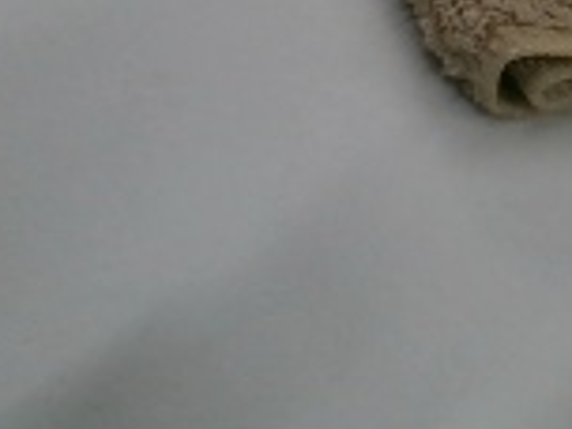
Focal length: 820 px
(1) How far back from the lens is pixel (x=118, y=88)?
Solution: 0.17 metres
(2) How far away does pixel (x=265, y=58) sit from the point where this was shot?
Solution: 0.18 metres
(3) How far is pixel (x=344, y=423) from me, looking through this camera?
Solution: 0.14 metres
(4) What's the distance from my viewpoint to pixel (x=536, y=54)?
Solution: 0.17 metres
(5) depth from camera for pixel (x=344, y=186)
Solution: 0.17 metres
(6) Find the distance between pixel (x=302, y=299) and the camera.
Solution: 0.15 metres
(7) So how far away from us is pixel (x=524, y=54) in this picture?
Solution: 0.17 metres
(8) Any idea how far pixel (x=536, y=54) is from pixel (x=118, y=88)?
Solution: 0.09 metres
